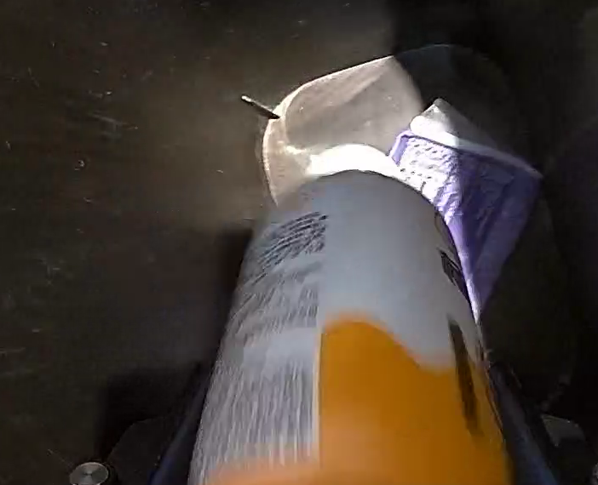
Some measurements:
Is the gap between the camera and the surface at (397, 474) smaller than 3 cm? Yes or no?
no
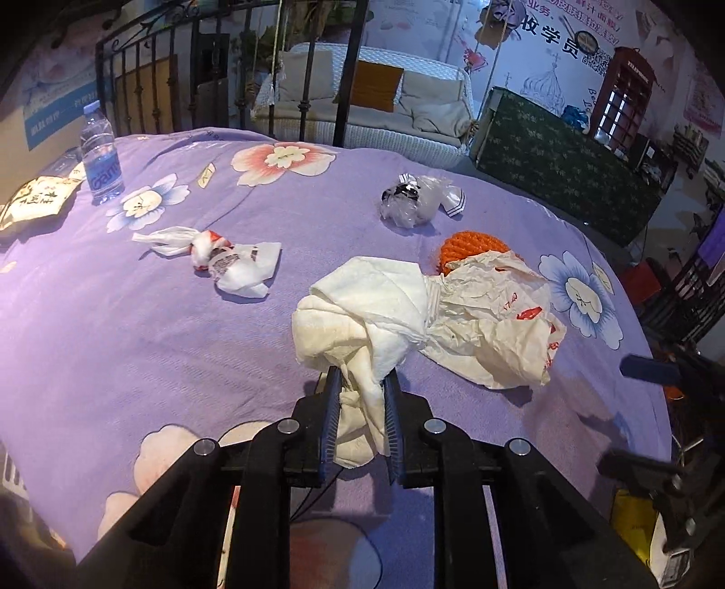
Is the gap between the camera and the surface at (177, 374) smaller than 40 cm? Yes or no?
yes
